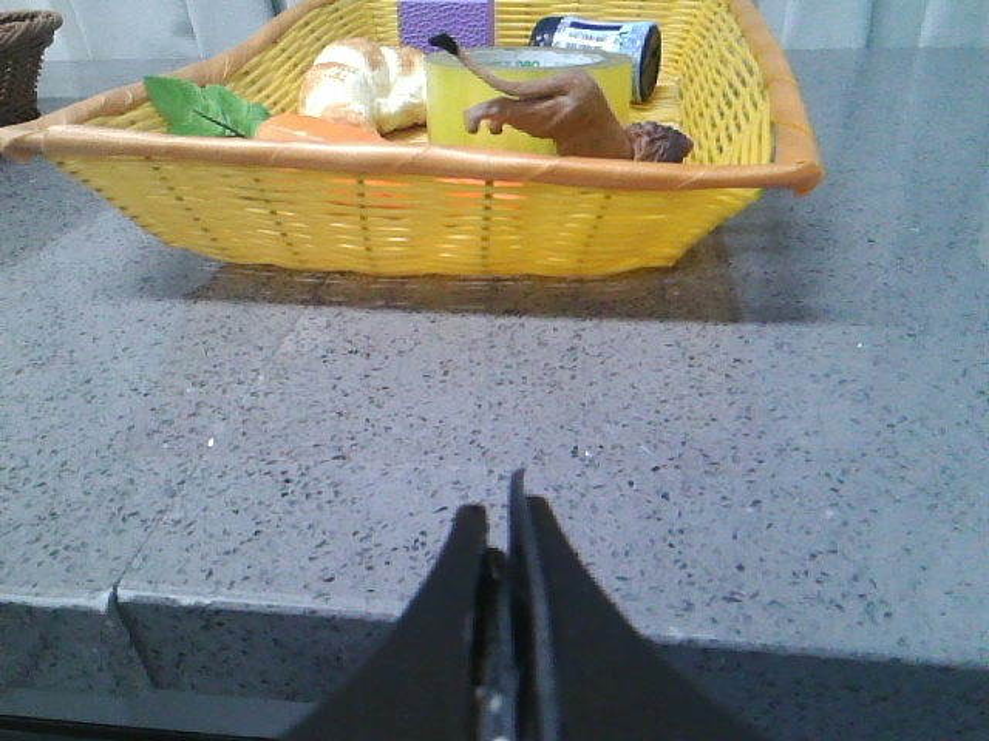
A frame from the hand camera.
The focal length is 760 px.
<question>Which side would I find the green leaf seen at (201, 104) on relative to my fingers, left or right?</question>
<answer>left</answer>
<question>Which side would I find the yellow basket seen at (416, 216) on relative to my fingers, left or right?</question>
<answer>left</answer>
<question>Which side would I find the can seen at (594, 37) on relative to my fingers, left or right?</question>
<answer>right</answer>
<question>Which side would I find the brown toy seen at (564, 111) on relative to my fingers, left or right?</question>
<answer>right</answer>
<question>Which side would I find the bread roll seen at (362, 85) on relative to my fingers, left or right?</question>
<answer>left</answer>
<question>Teleop question: on the wrist feed, do I drive up or down to aim at the brown toy seen at (564, 111)?</question>
<answer>up</answer>
